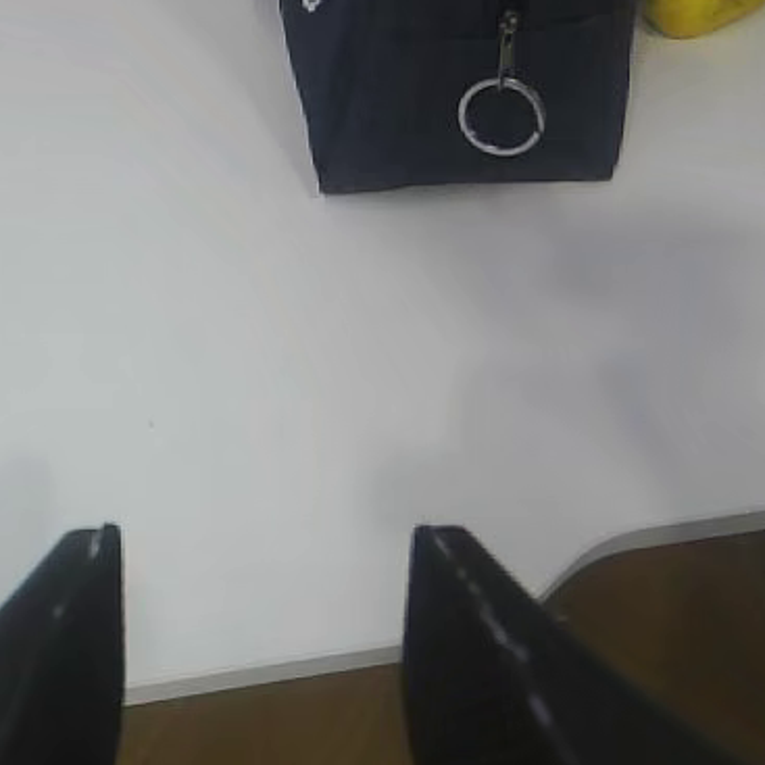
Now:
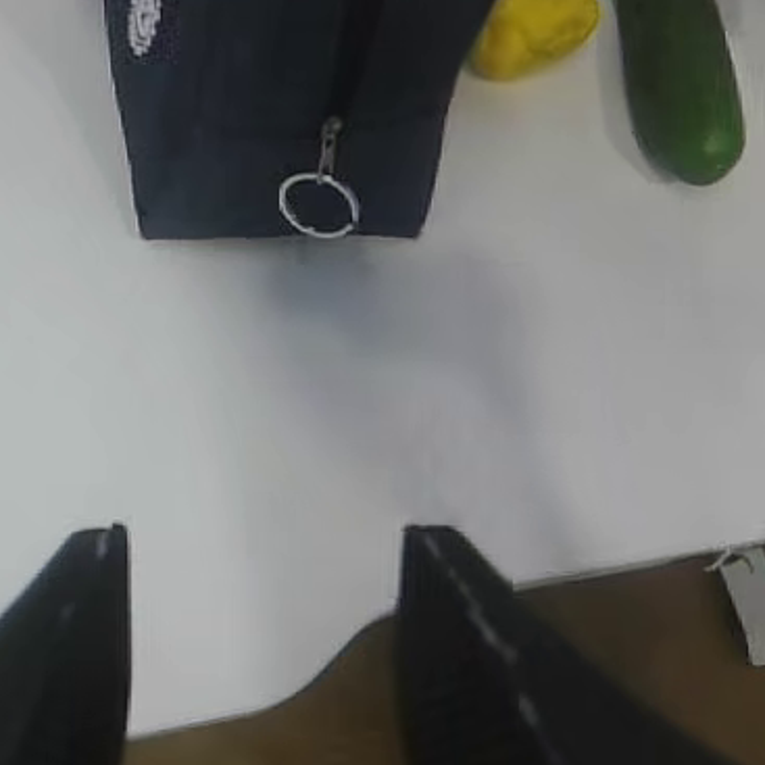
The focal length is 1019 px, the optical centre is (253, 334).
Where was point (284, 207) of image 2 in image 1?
[464, 125]
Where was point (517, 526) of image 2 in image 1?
[753, 466]
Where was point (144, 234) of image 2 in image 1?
[324, 191]
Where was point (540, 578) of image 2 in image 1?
out of view
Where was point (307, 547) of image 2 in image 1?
[510, 483]
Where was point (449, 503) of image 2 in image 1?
[669, 442]
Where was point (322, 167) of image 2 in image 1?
[502, 70]
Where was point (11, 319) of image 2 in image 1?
[199, 277]
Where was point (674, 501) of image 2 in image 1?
out of view
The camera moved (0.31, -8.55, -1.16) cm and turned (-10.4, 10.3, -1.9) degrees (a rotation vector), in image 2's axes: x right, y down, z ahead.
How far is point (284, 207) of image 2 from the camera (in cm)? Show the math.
Same point in image 1: (464, 125)
Lens distortion: small
Without the rotation = (464, 125) rotated by (10.4, -10.3, 1.9) degrees = (294, -66)
Disparity in y = -66 - 207 = -273 px
Pixels from centre = -66 - 334 = -400 px
Depth = (focal length * move down - pixels from centre * move ahead) / disparity = (1019 * (-8.55) - (-400) * (-1.16)) / (-273) = (-8712.45 - 464) / (-273) = -9176.45 / (-273) = 33.6 cm
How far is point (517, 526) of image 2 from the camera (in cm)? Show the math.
Same point in image 1: (753, 466)
Lens distortion: small
Without the rotation = (753, 466) rotated by (10.4, -10.3, 1.9) degrees = (538, 290)
Disparity in y = 290 - 526 = -236 px
Pixels from centre = 290 - 334 = -44 px
Depth = (focal length * move down - pixels from centre * move ahead) / disparity = (1019 * (-8.55) - (-44) * (-1.16)) / (-236) = (-8712.45 - 51.04) / (-236) = -8763.49 / (-236) = 37.1 cm
